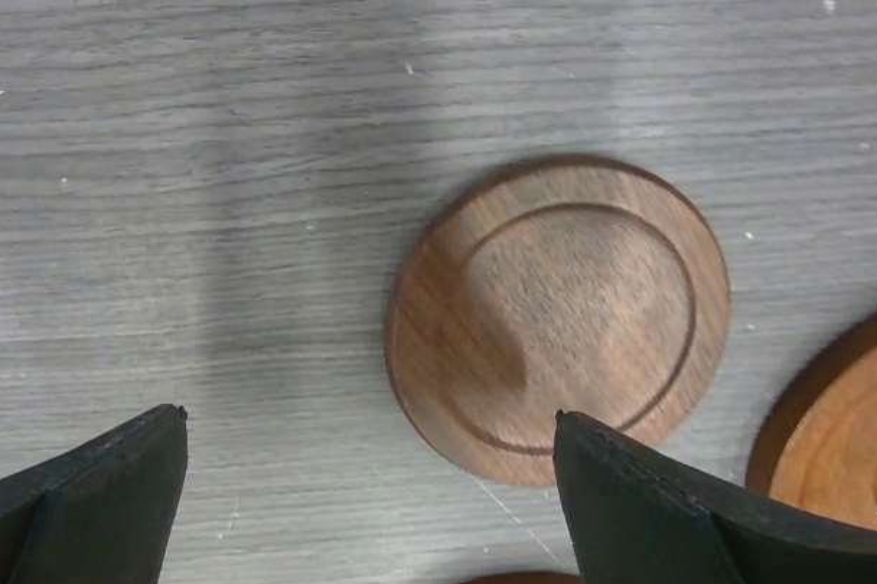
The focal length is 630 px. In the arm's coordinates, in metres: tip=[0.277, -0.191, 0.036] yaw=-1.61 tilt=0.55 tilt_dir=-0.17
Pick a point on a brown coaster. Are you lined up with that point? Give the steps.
Brown coaster: at (874, 440)
Spot straight below the gripper: (363, 389)
Error right in the picture: about 0.146 m
Error up in the picture: about -0.016 m
Picture right, in the arm's axes = (cos(yaw), sin(yaw)) = (cos(-1.61), sin(-1.61)) = (-0.039, -0.999)
Picture up, in the arm's axes = (-sin(yaw), cos(yaw)) = (0.999, -0.039)
Move = error right * picture right + error up * picture up = 0.146 * (-0.039, -0.999) + (-0.016) * (0.999, -0.039) = (-0.022, -0.145) m
Goal = tip + move = (0.277, -0.191) + (-0.022, -0.145) = (0.255, -0.336) m
Distance to move = sqrt((-0.022)^2 + (-0.145)^2) = 0.147 m
Lined up (within 0.02 m)? 0.147 >= 0.02, so no
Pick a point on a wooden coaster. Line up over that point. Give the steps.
Wooden coaster: at (560, 306)
Spot straight below the gripper: (363, 389)
Error right in the picture: about 0.051 m
Error up in the picture: about 0.024 m
Picture right, in the arm's axes = (cos(yaw), sin(yaw)) = (cos(-1.61), sin(-1.61)) = (-0.039, -0.999)
Picture up, in the arm's axes = (-sin(yaw), cos(yaw)) = (0.999, -0.039)
Move = error right * picture right + error up * picture up = 0.051 * (-0.039, -0.999) + 0.024 * (0.999, -0.039) = (0.022, -0.052) m
Goal = tip + move = (0.277, -0.191) + (0.022, -0.052) = (0.299, -0.243) m
Distance to move = sqrt(0.022^2 + (-0.052)^2) = 0.056 m
Lined up before the move (within 0.02 m)? 0.056 >= 0.02, so no
